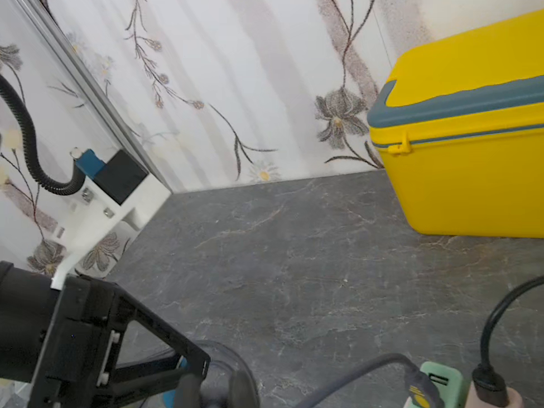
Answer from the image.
**Depth to point [386, 332], please. A rough figure will do.**
Depth: 410mm.

**Depth reading at point [126, 273]? A rough figure will do.**
About 734mm from the camera.

**how far away is point [278, 372] from the camera in this shot
A rough figure will do.**
The depth is 426mm.

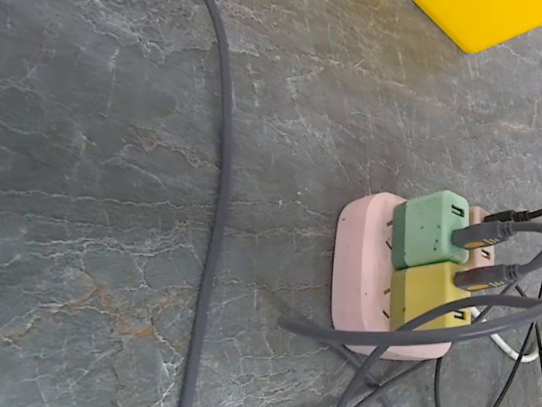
**Depth to point [378, 134], please. A rough figure will do.**
Depth: 402mm.

**Depth reading at point [394, 137]? A rough figure will do.**
About 414mm from the camera.

**how far away is point [72, 300] from the camera in this shot
A rough figure will do.**
The depth is 256mm.

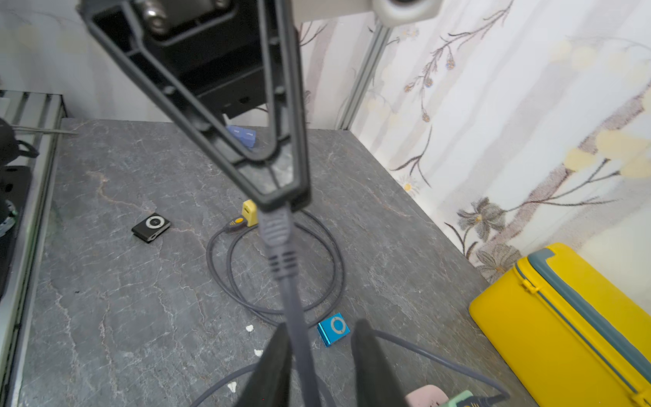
**Depth to point [46, 362], please. A rough figure will do.**
Depth: 252mm.

**Depth reading at point [121, 288]? A rough figure will do.**
About 318mm from the camera.

**how far away is point [408, 163] from the camera in this shot
A rough figure will do.**
The depth is 758mm.

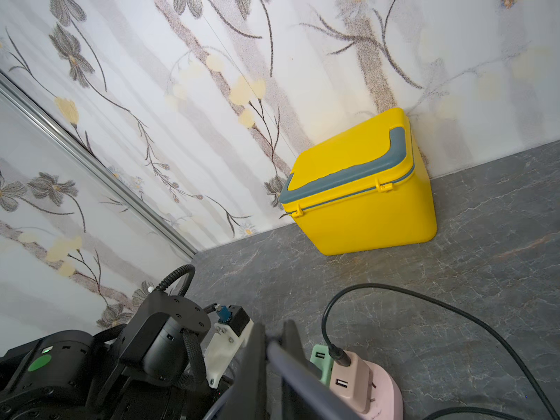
**Depth to point [355, 378], please. A rough figure will do.**
Depth: 239mm.

**Depth reading at point [255, 392]? A rough figure will do.**
About 64mm from the camera.

**how far away is point [460, 179] from the camera in this shot
A rough figure will do.**
The depth is 414mm.

